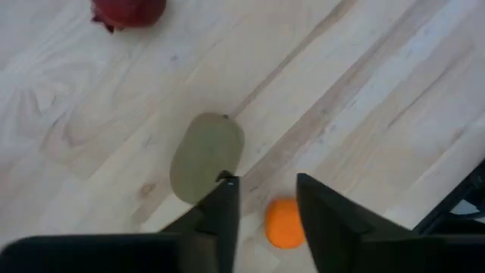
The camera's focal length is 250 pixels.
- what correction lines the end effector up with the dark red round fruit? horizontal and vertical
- Left by 7.9cm / up by 7.7cm.
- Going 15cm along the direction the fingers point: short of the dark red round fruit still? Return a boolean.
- False
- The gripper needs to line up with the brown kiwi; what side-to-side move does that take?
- Left by 3.9cm.
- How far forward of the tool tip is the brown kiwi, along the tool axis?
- Approx. 7.5cm.
